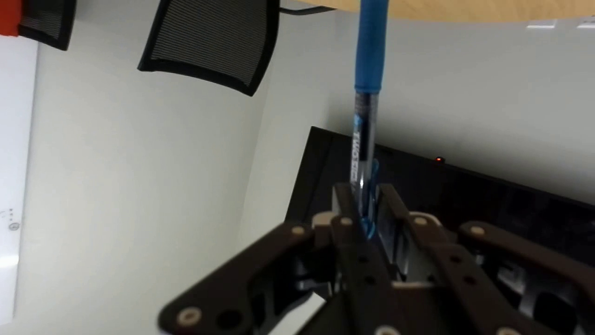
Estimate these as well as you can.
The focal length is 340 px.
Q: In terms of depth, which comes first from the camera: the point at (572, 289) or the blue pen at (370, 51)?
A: the point at (572, 289)
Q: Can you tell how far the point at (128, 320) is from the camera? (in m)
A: It's roughly 1.807 m from the lens.
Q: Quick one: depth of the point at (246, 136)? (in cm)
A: Looks like 195.7 cm.
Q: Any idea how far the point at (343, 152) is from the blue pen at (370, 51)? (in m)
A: roughly 1.431 m
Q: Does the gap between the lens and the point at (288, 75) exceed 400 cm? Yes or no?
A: No
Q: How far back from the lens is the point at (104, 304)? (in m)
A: Roughly 1.676 m from the viewpoint.
